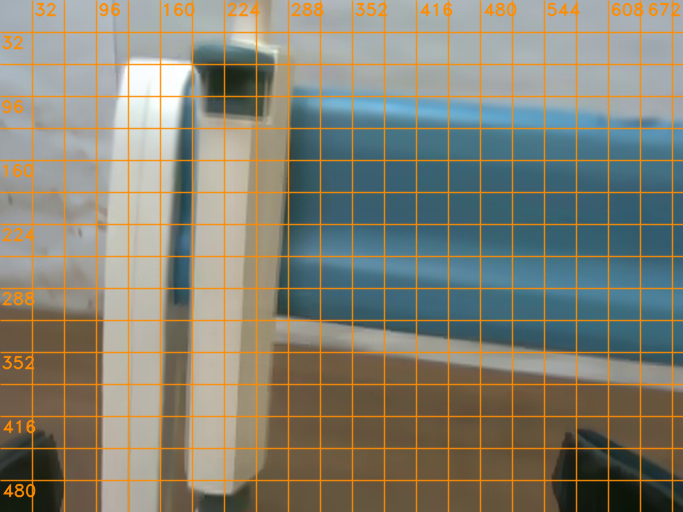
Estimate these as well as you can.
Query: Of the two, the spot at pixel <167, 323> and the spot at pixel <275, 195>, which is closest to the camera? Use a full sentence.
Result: Checking the spot at pixel <167, 323> against the spot at pixel <275, 195>, the one with less depth is the spot at pixel <275, 195>.
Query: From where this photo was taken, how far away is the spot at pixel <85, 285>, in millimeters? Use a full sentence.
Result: The image puts the spot at pixel <85, 285> at a depth of 522 mm.
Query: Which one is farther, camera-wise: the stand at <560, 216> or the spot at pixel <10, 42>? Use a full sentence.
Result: Seen from the camera, of the stand at <560, 216> and the spot at pixel <10, 42> the further one is the spot at pixel <10, 42>.
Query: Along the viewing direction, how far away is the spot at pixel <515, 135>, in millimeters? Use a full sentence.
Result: The distance between the lens and the spot at pixel <515, 135> is 166 mm.
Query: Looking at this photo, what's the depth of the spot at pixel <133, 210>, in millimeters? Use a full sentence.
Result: Relative to the camera, the spot at pixel <133, 210> sits at a depth of 169 mm.
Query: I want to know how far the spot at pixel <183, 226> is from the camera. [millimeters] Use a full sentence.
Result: In camera coordinates, the spot at pixel <183, 226> has a depth of 174 mm.
